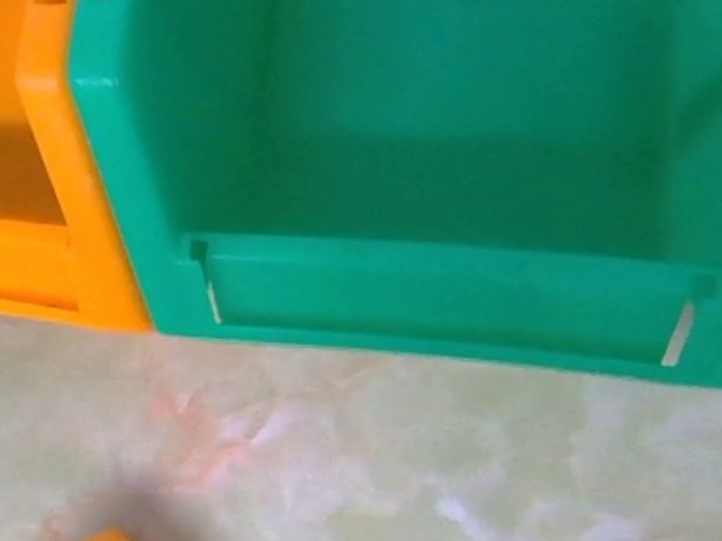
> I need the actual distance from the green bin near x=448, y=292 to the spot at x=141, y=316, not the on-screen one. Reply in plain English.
6.8 cm
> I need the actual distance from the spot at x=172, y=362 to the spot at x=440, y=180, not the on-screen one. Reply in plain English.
8.4 cm
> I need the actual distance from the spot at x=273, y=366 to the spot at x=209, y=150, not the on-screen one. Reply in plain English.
5.9 cm
